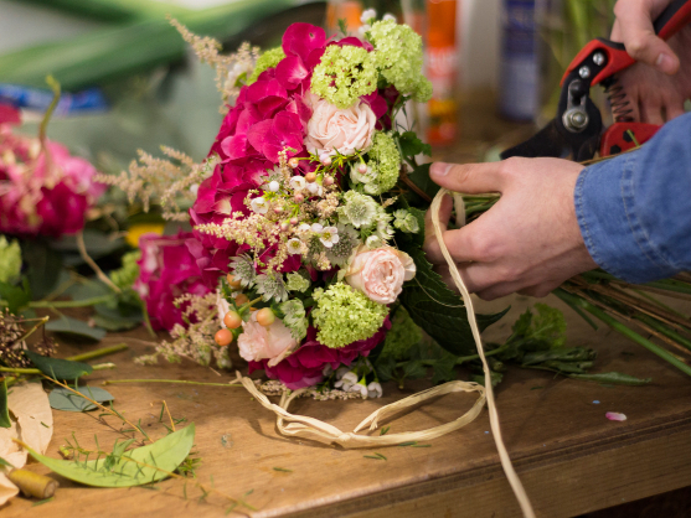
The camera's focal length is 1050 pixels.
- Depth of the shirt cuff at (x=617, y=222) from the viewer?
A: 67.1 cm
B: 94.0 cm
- A
